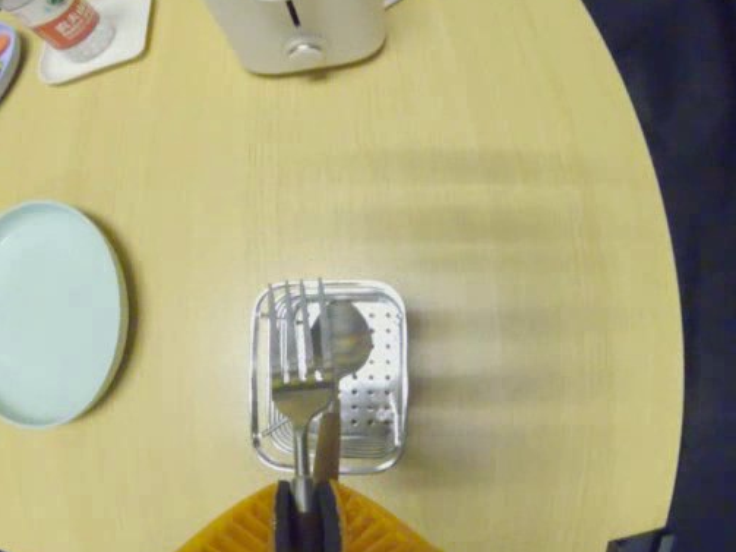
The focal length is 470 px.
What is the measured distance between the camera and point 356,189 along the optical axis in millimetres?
347

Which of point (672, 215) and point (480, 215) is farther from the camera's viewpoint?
point (672, 215)

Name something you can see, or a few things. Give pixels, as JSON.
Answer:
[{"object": "wire cutlery holder", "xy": [372, 406]}]

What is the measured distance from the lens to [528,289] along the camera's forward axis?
0.327 metres

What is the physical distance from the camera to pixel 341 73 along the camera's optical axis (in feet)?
1.206

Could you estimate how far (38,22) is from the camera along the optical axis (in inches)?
11.35

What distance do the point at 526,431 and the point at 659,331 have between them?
0.139 m

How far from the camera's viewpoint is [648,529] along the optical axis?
27.7cm

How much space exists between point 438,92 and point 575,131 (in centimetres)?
12.1

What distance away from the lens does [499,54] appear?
36.5 centimetres

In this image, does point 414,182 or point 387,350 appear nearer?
point 387,350

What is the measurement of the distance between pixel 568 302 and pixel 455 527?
0.665 feet

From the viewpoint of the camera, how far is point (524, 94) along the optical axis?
1.172 feet

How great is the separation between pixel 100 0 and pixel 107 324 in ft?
1.465

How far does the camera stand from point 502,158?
347 millimetres

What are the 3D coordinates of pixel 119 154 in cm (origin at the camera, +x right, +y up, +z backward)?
(-21.6, 12.5, -36.2)

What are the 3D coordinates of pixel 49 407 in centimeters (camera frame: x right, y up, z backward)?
(-25.8, -12.5, -30.7)

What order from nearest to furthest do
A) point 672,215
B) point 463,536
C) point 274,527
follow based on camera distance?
point 274,527 → point 463,536 → point 672,215
